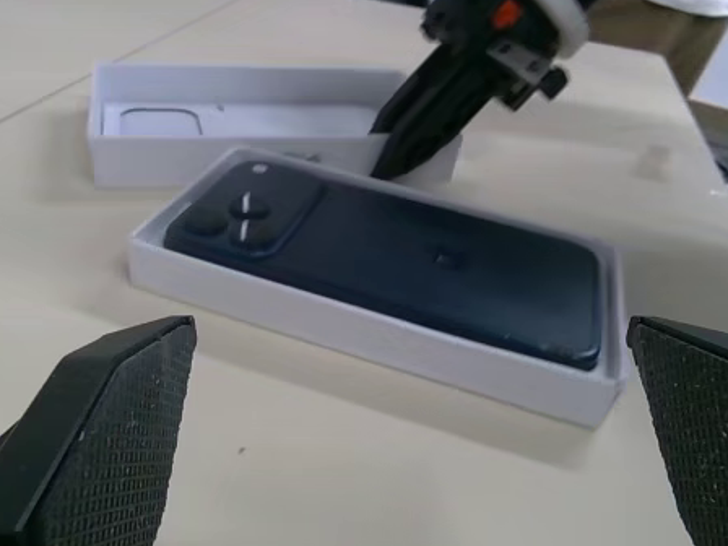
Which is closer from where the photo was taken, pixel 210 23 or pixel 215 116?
pixel 215 116

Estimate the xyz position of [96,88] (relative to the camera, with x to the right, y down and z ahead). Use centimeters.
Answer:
(-14.1, -9.7, 33.4)

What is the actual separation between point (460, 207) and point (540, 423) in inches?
4.07

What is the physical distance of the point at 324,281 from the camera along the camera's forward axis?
217 millimetres

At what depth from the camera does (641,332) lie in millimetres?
99

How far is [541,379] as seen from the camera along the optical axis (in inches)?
7.96

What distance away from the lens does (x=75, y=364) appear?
7.3 cm

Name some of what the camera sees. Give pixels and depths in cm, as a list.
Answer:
- white box (322, 312): 21.2 cm

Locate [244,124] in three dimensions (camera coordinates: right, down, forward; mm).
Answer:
(-68, -85, 365)

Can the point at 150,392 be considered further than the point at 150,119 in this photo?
No

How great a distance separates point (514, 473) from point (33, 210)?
21.9 cm

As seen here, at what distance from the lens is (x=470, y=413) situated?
0.21 metres

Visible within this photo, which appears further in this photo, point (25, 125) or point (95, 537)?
point (25, 125)

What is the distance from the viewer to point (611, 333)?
22.6cm

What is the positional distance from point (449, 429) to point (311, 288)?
0.213ft

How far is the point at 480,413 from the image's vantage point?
0.21 meters

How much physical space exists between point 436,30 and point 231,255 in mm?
152

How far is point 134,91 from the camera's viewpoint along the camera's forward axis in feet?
1.17
